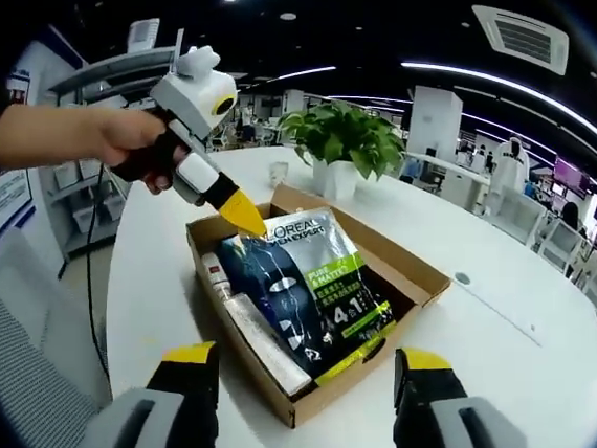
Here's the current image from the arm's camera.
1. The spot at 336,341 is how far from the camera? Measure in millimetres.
That's 170 millimetres.
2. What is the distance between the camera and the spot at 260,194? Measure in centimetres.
That's 68.2 centimetres.
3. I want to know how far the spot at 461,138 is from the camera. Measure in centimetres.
About 471.5 centimetres.
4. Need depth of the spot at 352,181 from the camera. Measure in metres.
Around 0.679 metres.
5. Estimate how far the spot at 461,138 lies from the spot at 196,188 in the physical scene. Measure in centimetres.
I get 699.3 centimetres.
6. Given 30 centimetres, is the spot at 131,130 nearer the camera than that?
Yes
